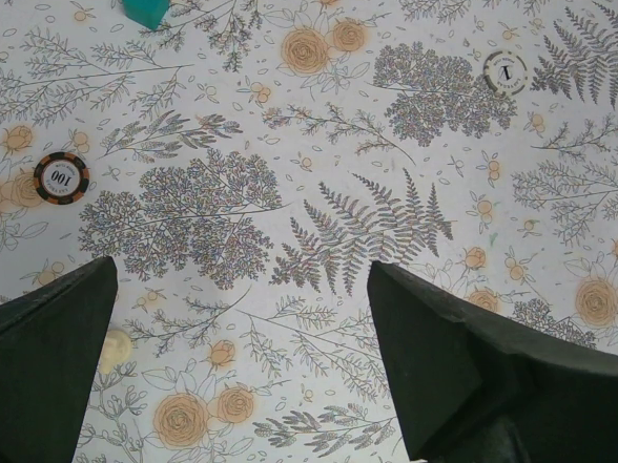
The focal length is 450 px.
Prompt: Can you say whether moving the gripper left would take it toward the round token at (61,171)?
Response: yes

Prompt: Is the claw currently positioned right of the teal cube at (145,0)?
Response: yes

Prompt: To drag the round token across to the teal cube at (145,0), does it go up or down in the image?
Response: up

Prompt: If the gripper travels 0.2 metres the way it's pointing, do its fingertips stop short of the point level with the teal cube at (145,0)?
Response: yes

